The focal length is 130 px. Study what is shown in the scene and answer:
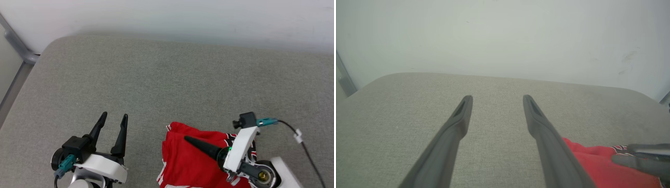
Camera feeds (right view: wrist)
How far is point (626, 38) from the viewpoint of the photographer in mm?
607

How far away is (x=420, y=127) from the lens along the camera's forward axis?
0.247m

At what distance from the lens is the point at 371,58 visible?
0.583 m

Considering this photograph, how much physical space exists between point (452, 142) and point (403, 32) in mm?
673

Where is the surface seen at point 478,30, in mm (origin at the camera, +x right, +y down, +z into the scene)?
(-104, -252, 550)

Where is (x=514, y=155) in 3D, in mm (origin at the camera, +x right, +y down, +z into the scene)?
(21, 116, 222)

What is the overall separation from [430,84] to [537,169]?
36.0 cm

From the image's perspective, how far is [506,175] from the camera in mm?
194

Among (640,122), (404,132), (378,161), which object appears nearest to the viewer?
(378,161)

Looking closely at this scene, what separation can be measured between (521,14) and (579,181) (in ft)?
1.950

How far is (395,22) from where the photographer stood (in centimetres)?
51.3

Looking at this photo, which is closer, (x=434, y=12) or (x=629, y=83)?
(x=434, y=12)

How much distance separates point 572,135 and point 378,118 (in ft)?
1.356

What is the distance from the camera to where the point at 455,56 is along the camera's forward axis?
60.3cm

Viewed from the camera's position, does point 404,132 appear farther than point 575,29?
No

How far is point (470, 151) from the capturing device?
0.218 meters

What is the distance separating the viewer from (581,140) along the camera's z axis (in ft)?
0.864

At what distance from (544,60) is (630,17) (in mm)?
433

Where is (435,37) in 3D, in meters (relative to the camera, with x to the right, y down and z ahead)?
(-0.291, -0.224, 0.555)

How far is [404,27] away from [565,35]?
0.702 meters

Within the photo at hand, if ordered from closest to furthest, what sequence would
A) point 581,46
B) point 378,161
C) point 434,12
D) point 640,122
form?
1. point 378,161
2. point 640,122
3. point 434,12
4. point 581,46

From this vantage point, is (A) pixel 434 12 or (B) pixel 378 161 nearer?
(B) pixel 378 161

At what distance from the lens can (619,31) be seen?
1.927 feet
